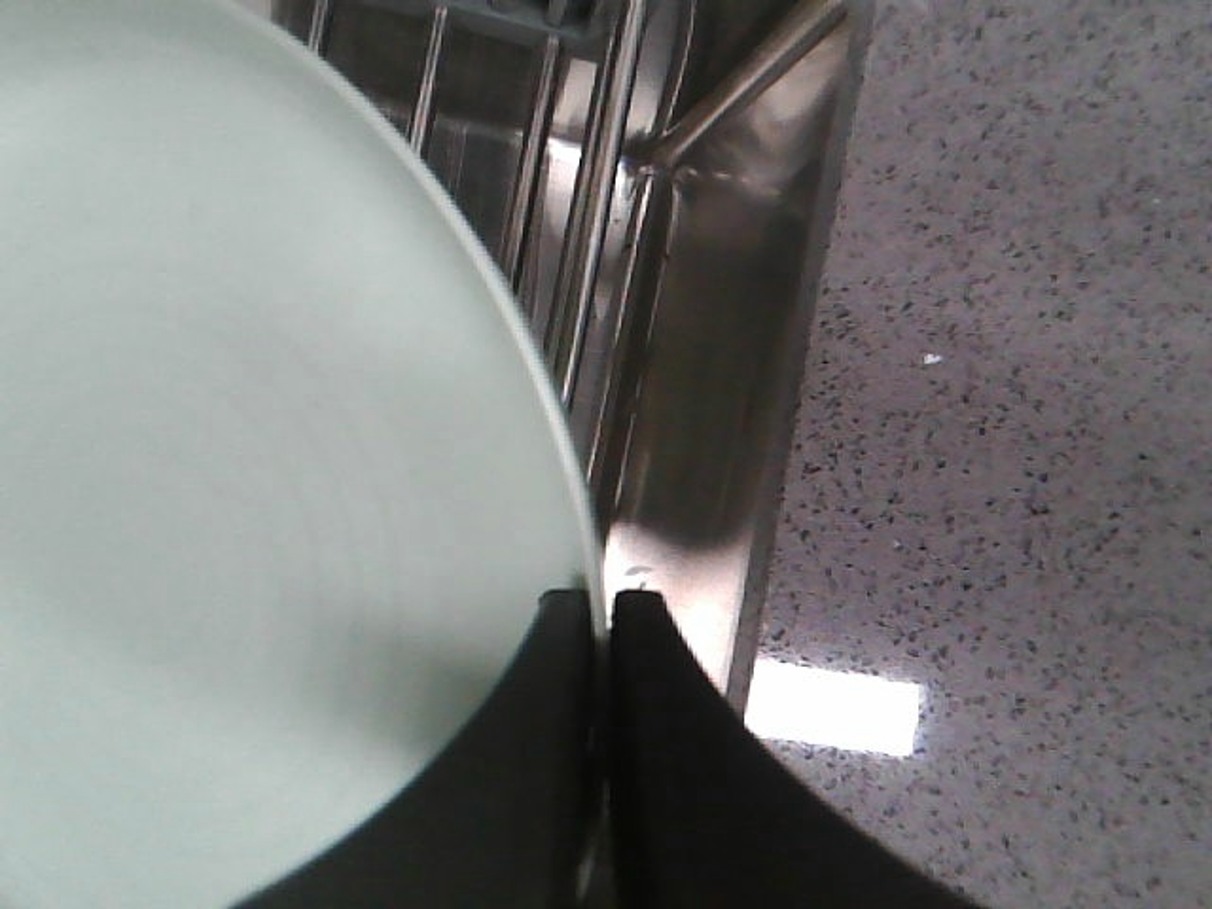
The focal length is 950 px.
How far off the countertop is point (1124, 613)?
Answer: about 0 mm
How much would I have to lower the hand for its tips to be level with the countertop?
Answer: about 109 mm
